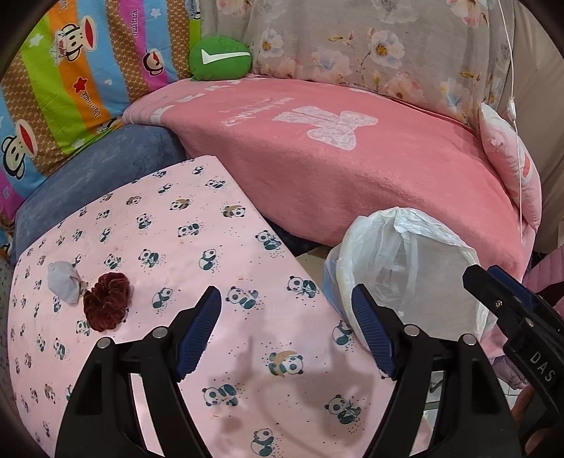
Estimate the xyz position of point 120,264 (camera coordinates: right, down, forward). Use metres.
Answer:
(-0.236, 0.051, 0.251)

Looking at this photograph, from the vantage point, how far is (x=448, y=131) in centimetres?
54.6

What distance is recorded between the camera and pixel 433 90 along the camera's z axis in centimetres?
58.1

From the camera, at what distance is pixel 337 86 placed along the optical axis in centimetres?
79.1

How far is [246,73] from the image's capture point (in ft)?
3.18

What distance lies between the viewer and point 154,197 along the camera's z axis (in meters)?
0.35

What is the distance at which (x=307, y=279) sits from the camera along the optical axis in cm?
25.2

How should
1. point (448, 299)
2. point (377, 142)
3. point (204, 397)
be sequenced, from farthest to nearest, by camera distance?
point (377, 142) → point (448, 299) → point (204, 397)

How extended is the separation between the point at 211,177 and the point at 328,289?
29.0 centimetres

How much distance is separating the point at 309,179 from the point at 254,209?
150 millimetres

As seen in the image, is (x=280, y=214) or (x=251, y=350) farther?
(x=280, y=214)

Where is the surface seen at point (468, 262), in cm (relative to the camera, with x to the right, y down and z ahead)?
(29.7, 5.2, 24.9)

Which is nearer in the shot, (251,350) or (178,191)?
(251,350)

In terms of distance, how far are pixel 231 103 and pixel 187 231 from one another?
477mm

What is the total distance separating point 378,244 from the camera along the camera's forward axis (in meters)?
0.34

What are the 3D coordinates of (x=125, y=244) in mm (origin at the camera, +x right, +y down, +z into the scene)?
(-245, 23, 275)

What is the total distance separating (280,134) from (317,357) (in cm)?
40.0

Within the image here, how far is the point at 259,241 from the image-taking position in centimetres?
28.7

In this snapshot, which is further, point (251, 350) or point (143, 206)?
point (143, 206)

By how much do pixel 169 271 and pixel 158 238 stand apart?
0.216 feet

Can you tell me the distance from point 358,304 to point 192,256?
0.23 meters

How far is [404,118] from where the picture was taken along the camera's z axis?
56.4cm

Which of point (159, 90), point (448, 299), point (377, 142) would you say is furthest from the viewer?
point (159, 90)
